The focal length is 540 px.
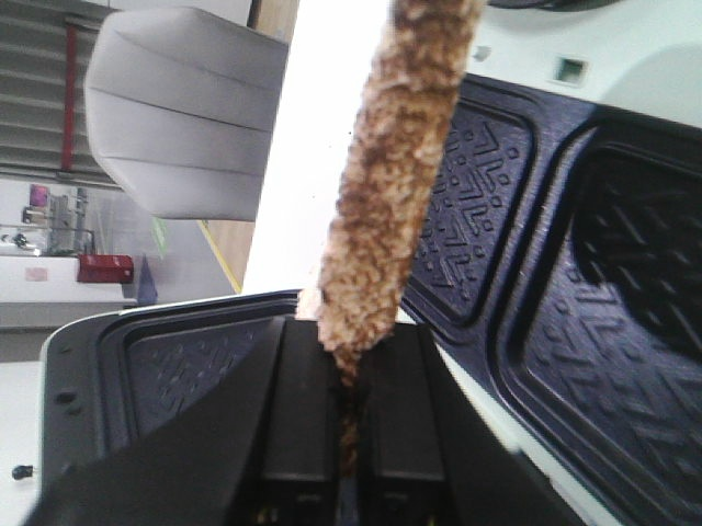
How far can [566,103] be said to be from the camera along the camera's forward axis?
232mm

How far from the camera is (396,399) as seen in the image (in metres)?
0.087

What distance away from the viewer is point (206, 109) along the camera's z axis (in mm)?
1338

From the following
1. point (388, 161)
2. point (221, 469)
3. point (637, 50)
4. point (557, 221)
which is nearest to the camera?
point (221, 469)

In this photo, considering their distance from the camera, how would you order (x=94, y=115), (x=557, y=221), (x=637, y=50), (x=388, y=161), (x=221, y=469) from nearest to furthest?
(x=221, y=469) < (x=388, y=161) < (x=637, y=50) < (x=557, y=221) < (x=94, y=115)

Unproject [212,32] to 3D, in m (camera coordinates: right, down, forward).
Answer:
(-0.303, -0.448, 1.175)

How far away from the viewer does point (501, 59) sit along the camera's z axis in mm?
268

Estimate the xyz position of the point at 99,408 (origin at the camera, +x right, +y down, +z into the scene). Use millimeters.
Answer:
(-118, 79, 254)

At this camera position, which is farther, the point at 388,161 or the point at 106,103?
the point at 106,103

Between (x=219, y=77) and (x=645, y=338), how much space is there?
1.225m

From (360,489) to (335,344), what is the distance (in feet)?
0.091

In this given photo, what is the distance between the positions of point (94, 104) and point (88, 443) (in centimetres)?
119.4

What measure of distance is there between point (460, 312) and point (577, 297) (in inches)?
2.71

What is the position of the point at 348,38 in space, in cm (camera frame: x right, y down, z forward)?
(-0.4, -20.0, 54.1)

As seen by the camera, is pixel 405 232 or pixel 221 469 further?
pixel 405 232

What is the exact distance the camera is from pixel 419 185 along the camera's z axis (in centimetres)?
9.5

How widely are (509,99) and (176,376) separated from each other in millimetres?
224

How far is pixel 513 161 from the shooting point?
258 mm

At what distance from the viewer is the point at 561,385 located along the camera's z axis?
228mm

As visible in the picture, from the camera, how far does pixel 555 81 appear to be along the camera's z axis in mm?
239

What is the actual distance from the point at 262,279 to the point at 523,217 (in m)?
0.477

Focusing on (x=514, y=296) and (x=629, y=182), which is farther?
(x=514, y=296)

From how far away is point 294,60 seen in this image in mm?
659
